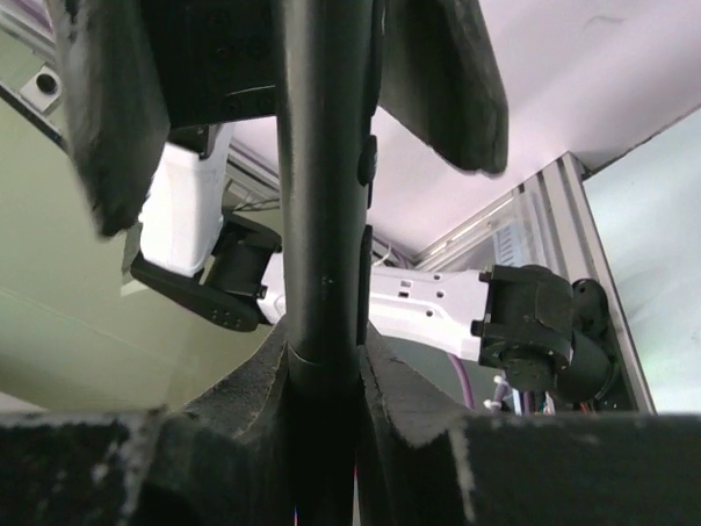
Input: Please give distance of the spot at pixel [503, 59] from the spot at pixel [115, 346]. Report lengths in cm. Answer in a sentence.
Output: Taking depth into account, the spot at pixel [503, 59] and the spot at pixel [115, 346] are 152.1 centimeters apart.
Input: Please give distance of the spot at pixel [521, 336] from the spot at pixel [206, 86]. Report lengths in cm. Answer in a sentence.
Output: Taking depth into account, the spot at pixel [521, 336] and the spot at pixel [206, 86] are 31.7 centimeters apart.
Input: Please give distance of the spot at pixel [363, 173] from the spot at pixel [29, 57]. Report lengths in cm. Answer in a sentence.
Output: Taking depth into account, the spot at pixel [363, 173] and the spot at pixel [29, 57] are 71.1 centimeters apart.
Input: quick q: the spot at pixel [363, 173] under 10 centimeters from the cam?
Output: Yep.
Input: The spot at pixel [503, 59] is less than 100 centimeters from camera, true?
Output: Yep.
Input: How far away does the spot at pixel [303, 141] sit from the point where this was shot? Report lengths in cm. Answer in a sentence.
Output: The z-distance from the camera to the spot at pixel [303, 141] is 7.3 centimeters.
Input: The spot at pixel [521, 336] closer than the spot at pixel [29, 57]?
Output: Yep.
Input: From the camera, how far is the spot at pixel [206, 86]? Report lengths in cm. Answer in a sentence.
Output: The depth at the spot at pixel [206, 86] is 13.7 centimeters.
